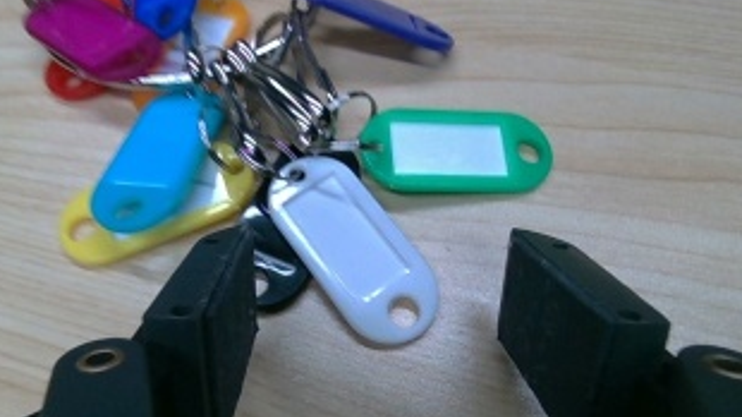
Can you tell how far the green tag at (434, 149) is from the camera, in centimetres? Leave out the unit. 12.7
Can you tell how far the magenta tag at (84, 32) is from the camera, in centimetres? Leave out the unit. 13.9
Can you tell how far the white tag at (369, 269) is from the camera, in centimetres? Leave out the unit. 11.3
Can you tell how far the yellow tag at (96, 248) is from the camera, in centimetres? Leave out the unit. 12.1
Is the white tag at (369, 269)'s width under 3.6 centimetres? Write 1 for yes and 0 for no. 1
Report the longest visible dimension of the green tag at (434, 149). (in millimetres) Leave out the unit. 48
